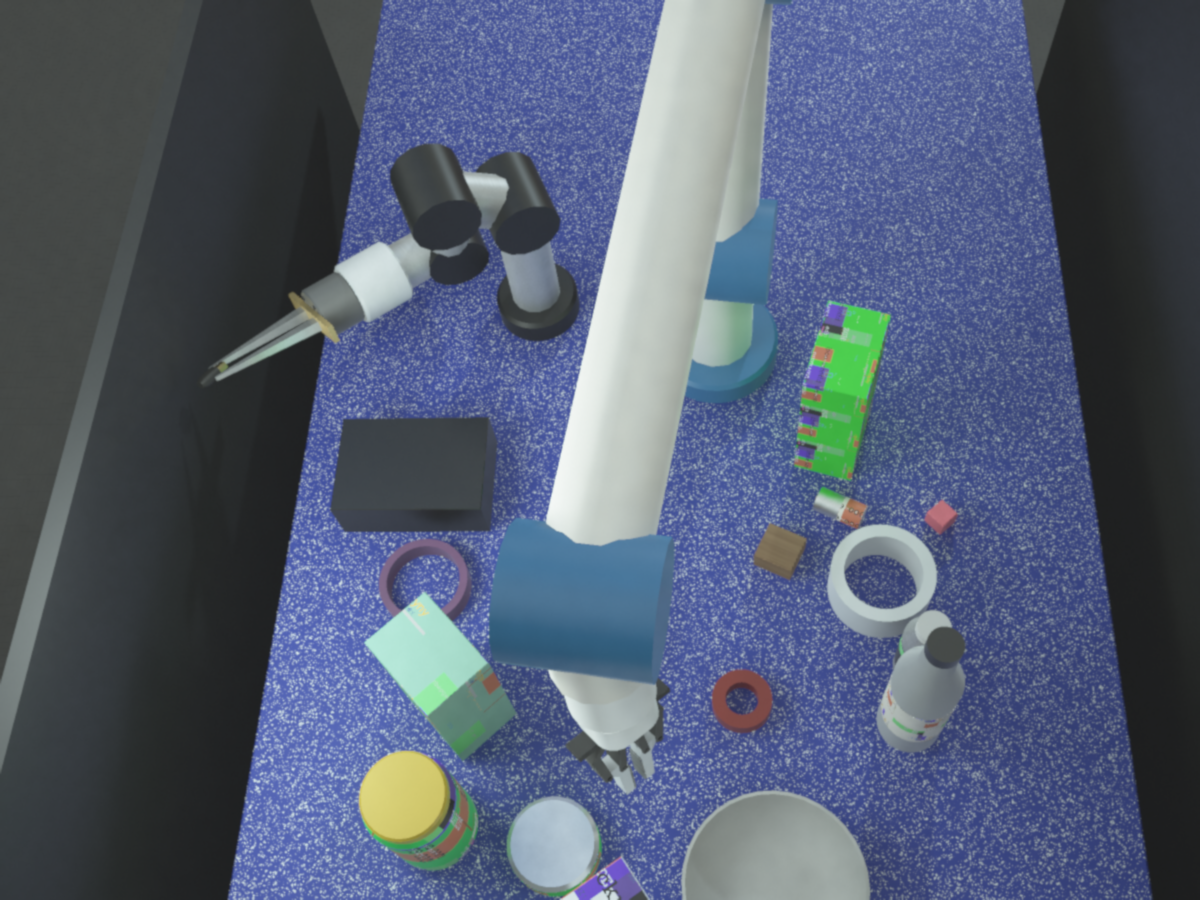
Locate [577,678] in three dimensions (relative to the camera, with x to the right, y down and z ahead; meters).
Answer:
(-0.016, 0.161, 0.881)

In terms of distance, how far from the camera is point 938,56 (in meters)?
1.573

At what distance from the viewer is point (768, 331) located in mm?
1370

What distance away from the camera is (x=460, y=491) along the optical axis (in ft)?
4.226

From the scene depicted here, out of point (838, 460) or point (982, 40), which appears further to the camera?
point (982, 40)

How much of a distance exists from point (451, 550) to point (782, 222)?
1.820 ft

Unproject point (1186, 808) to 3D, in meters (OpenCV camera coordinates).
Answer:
(0.573, 0.350, 1.225)

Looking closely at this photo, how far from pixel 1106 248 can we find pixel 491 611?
39.19 inches

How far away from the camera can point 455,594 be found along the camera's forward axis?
1.274 meters

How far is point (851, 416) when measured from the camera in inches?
47.25

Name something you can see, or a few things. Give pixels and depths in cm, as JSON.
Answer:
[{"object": "block", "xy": [941, 517], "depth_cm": 126.7}]

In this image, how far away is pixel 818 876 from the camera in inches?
44.78

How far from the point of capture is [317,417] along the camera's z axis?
1.412 metres

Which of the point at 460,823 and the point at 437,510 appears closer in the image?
the point at 460,823

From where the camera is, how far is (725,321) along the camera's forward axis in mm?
1279

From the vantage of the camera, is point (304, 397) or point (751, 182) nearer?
point (751, 182)

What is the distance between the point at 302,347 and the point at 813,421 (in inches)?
30.65

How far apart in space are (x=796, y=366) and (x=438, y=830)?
0.633 m
